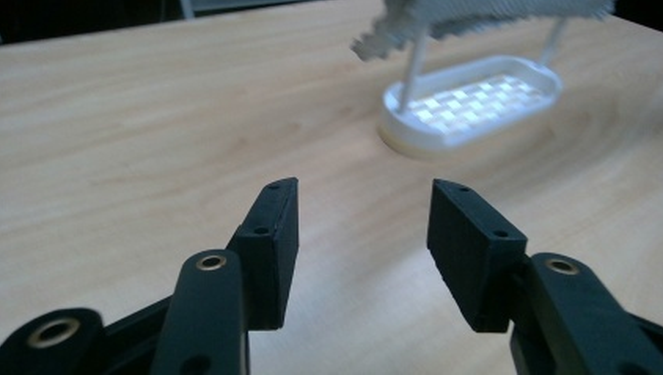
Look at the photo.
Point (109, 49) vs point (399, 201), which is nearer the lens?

point (399, 201)

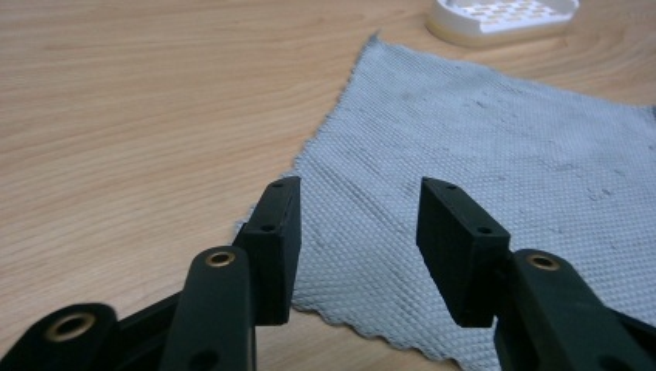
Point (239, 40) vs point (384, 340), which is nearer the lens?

point (384, 340)

